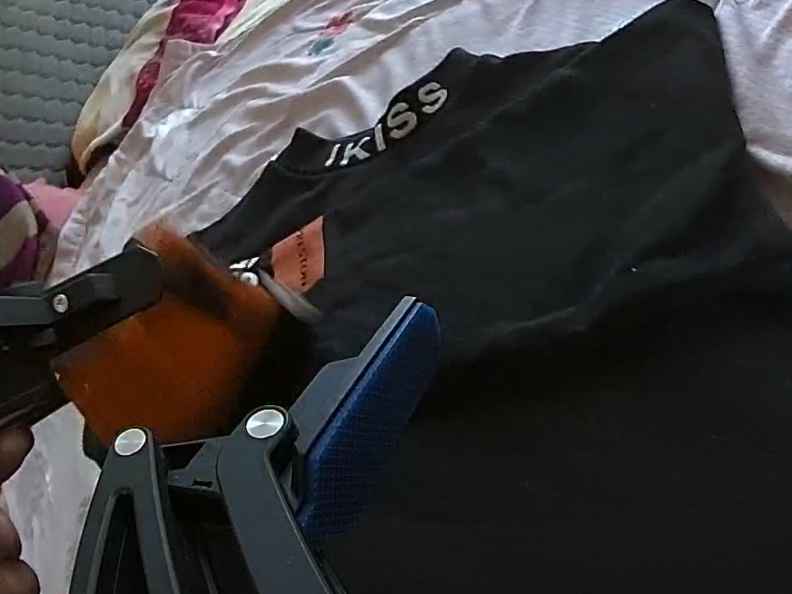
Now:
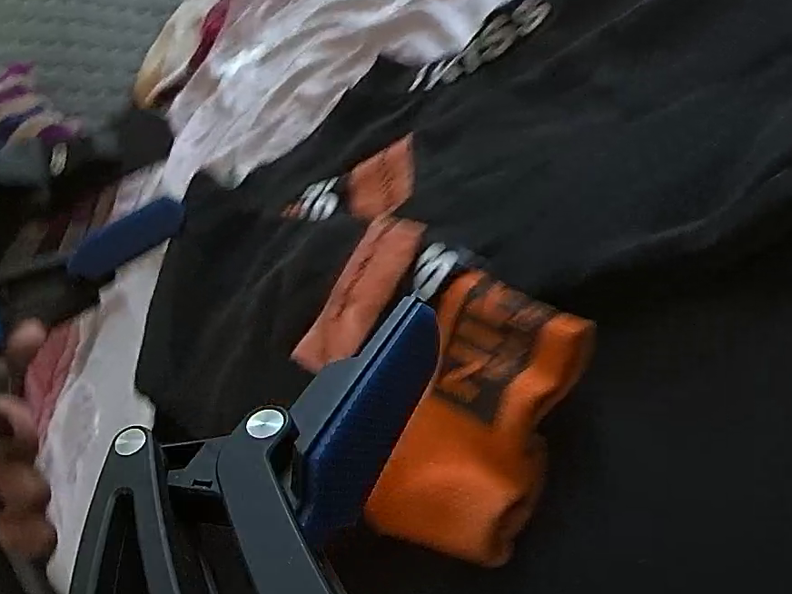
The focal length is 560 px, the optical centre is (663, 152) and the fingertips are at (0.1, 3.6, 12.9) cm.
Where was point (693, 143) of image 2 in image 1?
[573, 230]
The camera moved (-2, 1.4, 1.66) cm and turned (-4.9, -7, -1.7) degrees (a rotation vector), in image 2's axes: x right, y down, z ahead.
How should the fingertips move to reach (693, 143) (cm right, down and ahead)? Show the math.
Same point in image 1: (573, 230)
Lens distortion: small
Without the rotation = (573, 230) rotated by (4.9, 7, 1.7) degrees = (641, 179)
Disparity in x = 641 − 693 = -52 px
Pixels from centre = 641 − 663 = -22 px
Depth = (focal length × move right − pixels from centre × move ahead) / disparity = (560 × (-2) − (-22) × 1.66) / (-52) = (-1120 − (-36.52)) / (-52) = -1083.48 / (-52) = 20.8 cm
Right of the camera = (x − centre x) × depth / focal length = (693 − 663) × 20.8 / 560 = 1.1 cm
Down from the camera = (y − centre y) × depth / focal length = (143 − 152) × 20.8 / 560 = -0.3 cm
From the fingertips = (right, down, depth) − fingertips = (1.1, -0.3, 20.8) − (0.1, 3.6, 12.9) = (1.0, -3.9, 7.9) cm
Between the fingers? no
